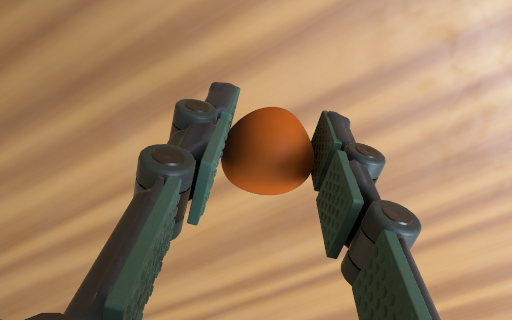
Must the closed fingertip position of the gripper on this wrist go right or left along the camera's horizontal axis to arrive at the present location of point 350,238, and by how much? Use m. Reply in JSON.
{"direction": "right", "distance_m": 0.024}

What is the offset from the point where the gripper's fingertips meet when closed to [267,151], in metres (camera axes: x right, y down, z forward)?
(-0.003, 0.005, -0.014)

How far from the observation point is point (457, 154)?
0.346 metres

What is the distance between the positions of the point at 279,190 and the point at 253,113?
0.035 metres

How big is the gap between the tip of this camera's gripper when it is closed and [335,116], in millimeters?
30

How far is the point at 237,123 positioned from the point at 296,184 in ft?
0.119

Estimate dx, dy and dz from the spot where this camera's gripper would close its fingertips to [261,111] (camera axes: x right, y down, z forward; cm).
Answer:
(-0.5, -1.3, 0.0)

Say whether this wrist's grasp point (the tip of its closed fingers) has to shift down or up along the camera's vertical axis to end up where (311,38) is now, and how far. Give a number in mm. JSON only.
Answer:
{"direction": "up", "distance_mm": 85}

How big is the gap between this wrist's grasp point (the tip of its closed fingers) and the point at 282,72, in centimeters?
16.3

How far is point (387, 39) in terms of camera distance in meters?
0.303

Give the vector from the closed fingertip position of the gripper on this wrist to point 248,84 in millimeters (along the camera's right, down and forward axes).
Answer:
(-14, -54, 156)

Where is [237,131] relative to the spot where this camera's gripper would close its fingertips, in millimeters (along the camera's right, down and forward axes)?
(-15, -4, -4)

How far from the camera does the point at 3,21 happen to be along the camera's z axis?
0.312 meters

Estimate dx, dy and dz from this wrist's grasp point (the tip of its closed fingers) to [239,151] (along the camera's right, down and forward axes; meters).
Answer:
(-0.014, 0.005, -0.010)

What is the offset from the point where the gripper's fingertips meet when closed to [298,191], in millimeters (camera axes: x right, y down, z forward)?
(32, 37, 202)

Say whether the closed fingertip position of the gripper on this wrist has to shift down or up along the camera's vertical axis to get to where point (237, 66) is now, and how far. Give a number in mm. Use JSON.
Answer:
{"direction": "up", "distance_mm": 67}

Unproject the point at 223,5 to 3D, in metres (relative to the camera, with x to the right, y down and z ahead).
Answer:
(-0.024, -0.115, 0.298)

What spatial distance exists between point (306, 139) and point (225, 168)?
3.6cm

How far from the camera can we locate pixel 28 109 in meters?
0.346

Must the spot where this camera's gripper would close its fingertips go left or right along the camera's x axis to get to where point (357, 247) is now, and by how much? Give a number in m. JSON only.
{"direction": "right", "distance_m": 0.023}
